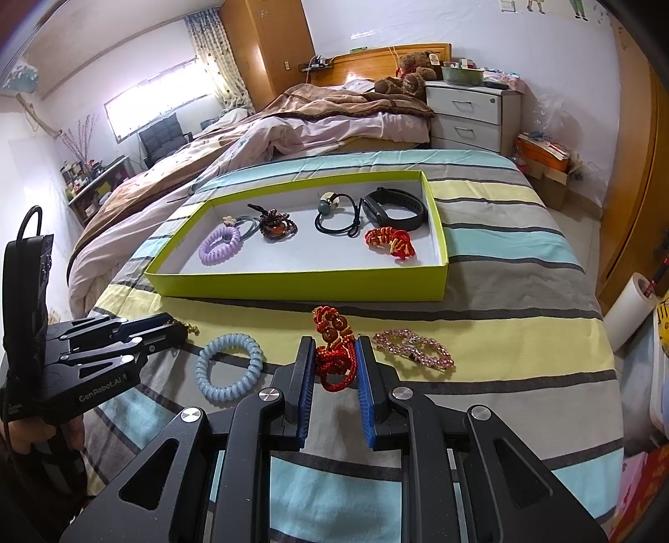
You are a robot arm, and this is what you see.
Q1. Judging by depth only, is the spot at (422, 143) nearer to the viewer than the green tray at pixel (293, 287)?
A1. No

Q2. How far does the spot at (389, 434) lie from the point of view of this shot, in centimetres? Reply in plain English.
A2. The spot at (389, 434) sits 6.6 cm from the camera.

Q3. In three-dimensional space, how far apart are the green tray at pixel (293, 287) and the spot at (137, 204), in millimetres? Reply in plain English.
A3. The direct distance between the green tray at pixel (293, 287) and the spot at (137, 204) works out to 851 mm.

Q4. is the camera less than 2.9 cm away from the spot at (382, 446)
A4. No

